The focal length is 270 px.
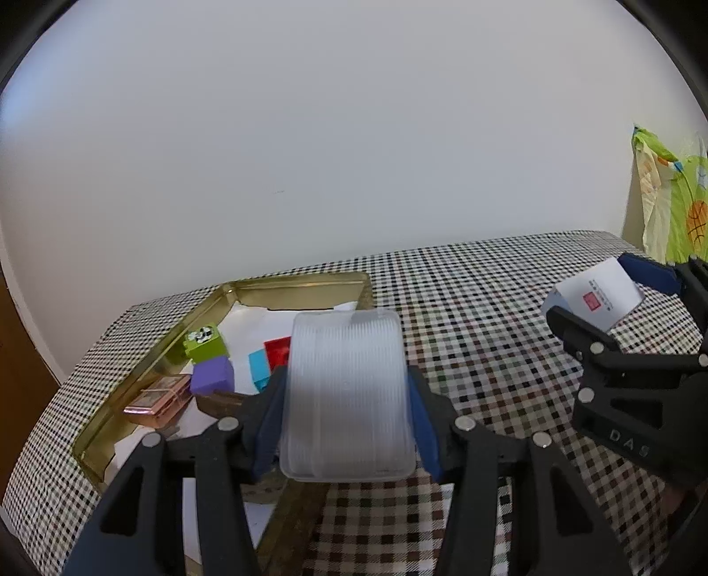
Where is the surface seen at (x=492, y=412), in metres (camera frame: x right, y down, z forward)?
(0.102, 0.077, 0.164)

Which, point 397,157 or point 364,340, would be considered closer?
point 364,340

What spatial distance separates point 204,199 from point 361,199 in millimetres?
274

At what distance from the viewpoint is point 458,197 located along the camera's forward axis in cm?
40.4

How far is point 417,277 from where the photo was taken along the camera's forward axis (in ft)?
1.20

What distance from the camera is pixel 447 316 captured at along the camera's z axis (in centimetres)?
27.6

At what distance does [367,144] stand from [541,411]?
0.40 m

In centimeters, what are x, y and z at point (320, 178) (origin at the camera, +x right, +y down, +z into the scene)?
(-4.5, -19.8, 39.5)

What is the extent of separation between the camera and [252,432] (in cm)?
7.5

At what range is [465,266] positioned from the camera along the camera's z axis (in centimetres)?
36.9

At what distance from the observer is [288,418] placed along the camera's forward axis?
10.2 centimetres

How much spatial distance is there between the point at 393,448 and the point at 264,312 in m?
0.26

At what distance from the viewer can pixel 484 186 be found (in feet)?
1.28

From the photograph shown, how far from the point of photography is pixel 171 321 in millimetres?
390

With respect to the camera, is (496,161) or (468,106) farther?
(496,161)

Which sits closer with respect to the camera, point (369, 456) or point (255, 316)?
point (369, 456)

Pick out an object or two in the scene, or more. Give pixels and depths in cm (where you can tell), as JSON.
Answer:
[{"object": "green block", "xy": [205, 343], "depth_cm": 23.6}, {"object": "cyan block", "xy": [259, 370]}, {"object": "clear ribbed plastic box", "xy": [348, 390]}, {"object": "red block", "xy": [278, 349]}, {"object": "gold tin tray", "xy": [301, 283], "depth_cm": 28.5}, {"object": "purple block", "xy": [213, 375]}]

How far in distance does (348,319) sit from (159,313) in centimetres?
47.3
